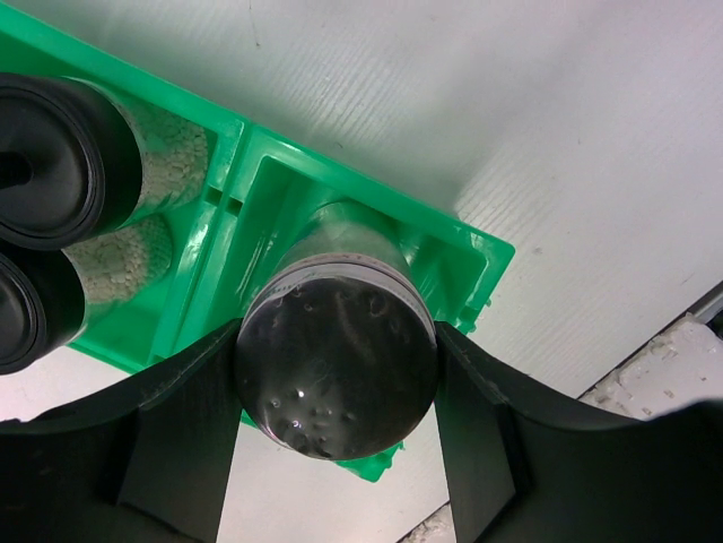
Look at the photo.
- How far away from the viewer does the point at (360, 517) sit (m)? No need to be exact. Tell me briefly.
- The depth of the point at (360, 517) is 0.34 metres.
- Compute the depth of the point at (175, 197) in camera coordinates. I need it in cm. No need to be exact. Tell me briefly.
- The distance between the lens and the point at (175, 197) is 21 centimetres.
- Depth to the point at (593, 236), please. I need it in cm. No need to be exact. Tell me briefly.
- The estimated depth of the point at (593, 236) from the camera is 25 centimetres.
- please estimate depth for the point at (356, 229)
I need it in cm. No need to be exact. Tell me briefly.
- From the viewpoint of this photo, the point at (356, 229) is 18 centimetres away.
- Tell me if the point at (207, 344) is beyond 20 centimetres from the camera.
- no
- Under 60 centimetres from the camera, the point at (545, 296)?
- yes
